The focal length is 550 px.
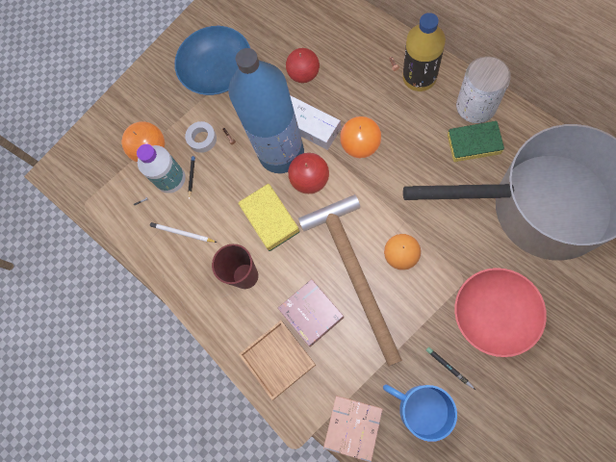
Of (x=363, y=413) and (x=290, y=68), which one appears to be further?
(x=290, y=68)

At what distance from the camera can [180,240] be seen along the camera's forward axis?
40.00 inches

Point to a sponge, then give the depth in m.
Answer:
(269, 217), 0.980 m

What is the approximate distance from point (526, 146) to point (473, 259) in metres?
0.21

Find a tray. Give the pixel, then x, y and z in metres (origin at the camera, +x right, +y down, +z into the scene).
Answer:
[276, 360], at (-0.053, 0.219, 0.935)

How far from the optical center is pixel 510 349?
2.891 feet

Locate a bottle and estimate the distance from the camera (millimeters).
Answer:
(160, 167), 956 millimeters

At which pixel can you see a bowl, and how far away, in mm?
(209, 59), 1111 mm

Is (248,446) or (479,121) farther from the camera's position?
(248,446)

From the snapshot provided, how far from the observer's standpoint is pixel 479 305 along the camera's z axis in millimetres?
927

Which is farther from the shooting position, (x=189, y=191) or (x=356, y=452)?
(x=189, y=191)

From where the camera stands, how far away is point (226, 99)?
3.564ft

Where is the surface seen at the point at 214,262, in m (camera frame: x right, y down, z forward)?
(-0.151, 0.050, 0.890)

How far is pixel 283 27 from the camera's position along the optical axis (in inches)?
44.15

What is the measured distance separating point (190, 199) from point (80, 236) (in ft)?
3.87

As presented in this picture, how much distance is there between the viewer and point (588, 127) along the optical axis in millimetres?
876

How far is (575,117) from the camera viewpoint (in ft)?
3.71

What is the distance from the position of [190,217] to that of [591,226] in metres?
0.71

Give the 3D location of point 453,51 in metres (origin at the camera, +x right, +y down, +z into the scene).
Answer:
(0.325, -0.400, 1.230)

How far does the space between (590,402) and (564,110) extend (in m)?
0.59

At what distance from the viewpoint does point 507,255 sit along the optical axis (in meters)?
0.95
